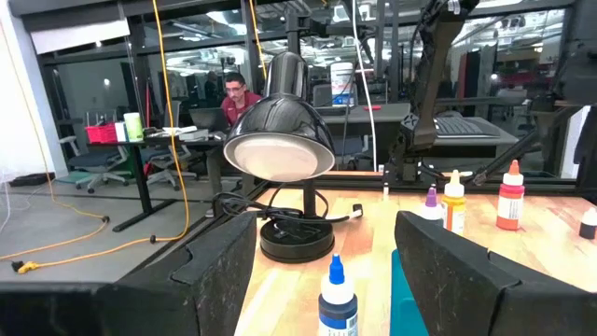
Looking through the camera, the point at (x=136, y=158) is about 262.7 centimetres away.
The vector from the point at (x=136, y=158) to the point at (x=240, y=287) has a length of 291.5 centimetres.
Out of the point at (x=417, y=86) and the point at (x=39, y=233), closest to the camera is the point at (x=417, y=86).
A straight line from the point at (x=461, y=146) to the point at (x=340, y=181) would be 43.6 centimetres long.
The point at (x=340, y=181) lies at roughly 82.4 centimetres from the camera.
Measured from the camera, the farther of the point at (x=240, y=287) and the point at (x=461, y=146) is the point at (x=461, y=146).
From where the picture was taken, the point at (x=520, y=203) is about 51.2 centimetres away.
